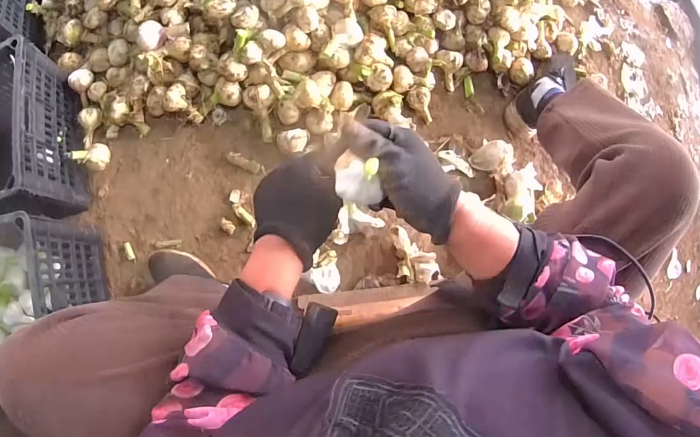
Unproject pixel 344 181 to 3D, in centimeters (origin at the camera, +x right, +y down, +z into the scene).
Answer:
(-0.5, -3.3, 35.1)

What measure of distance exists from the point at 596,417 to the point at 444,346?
10.8 cm

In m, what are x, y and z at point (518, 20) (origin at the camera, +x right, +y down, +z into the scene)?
(0.349, -0.374, 0.657)

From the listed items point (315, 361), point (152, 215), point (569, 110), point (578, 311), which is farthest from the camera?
point (152, 215)

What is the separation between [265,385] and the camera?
0.308m

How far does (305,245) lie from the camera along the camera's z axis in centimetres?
35.5

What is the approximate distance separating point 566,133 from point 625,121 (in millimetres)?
116

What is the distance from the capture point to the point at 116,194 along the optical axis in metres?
0.662

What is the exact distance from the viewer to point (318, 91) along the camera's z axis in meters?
0.650

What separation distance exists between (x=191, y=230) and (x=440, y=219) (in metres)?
0.492

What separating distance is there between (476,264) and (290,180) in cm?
19.2

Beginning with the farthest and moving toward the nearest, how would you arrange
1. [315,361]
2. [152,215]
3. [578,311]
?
1. [152,215]
2. [315,361]
3. [578,311]

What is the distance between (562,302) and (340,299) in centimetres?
41.3

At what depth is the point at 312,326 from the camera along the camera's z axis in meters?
0.361

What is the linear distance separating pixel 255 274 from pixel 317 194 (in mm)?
94

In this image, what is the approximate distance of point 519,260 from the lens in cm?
33.6

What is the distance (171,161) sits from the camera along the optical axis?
2.218 ft

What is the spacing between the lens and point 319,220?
36.7 centimetres

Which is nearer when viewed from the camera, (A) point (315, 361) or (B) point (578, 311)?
(B) point (578, 311)

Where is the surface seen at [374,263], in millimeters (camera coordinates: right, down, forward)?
(45, 81, 707)

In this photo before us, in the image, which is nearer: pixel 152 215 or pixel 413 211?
pixel 413 211

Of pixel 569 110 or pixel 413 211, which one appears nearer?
pixel 413 211

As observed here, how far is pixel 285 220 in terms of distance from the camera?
358mm
